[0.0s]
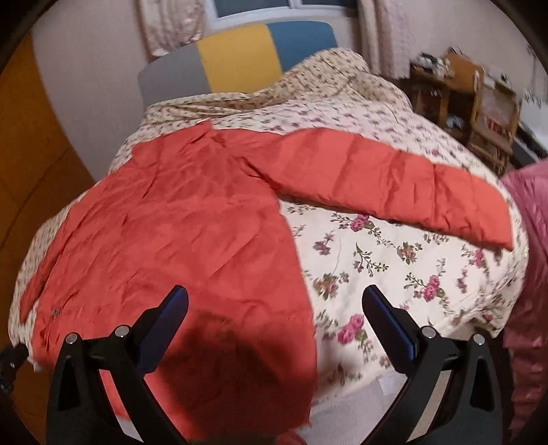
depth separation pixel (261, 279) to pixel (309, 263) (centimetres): 3.3
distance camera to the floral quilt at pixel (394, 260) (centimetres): 21.5
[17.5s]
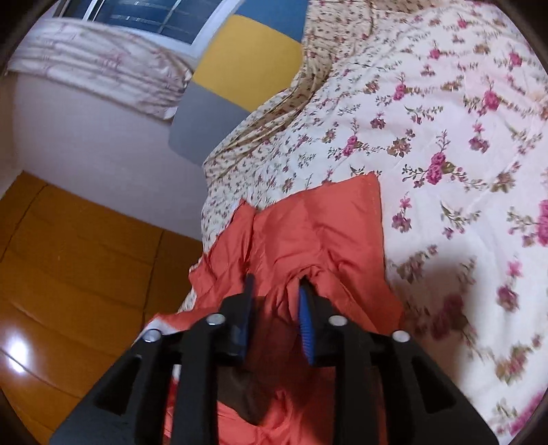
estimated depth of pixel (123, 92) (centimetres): 75.3
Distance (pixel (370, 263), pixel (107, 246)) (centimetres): 184.9
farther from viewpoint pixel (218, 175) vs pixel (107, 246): pixel (107, 246)
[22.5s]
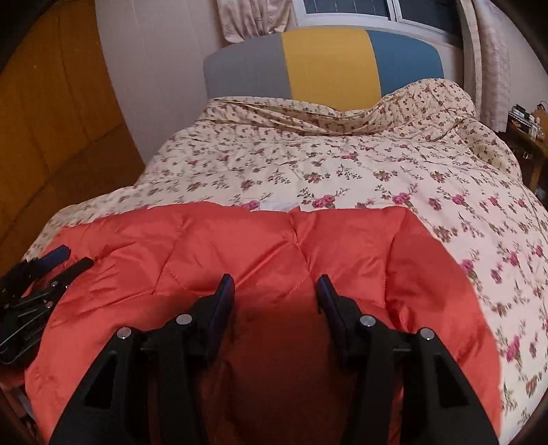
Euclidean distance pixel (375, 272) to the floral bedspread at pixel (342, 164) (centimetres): 22.9
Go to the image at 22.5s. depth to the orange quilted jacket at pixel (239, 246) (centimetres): 13.8
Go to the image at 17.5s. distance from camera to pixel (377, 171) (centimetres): 19.9
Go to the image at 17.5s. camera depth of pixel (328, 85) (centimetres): 46.8
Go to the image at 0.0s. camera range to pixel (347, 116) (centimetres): 47.9
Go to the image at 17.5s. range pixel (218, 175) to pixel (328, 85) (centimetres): 68.9
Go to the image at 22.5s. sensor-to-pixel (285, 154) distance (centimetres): 48.1
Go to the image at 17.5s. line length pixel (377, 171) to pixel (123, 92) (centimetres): 129.5
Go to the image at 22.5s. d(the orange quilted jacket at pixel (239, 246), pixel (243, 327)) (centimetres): 5.6
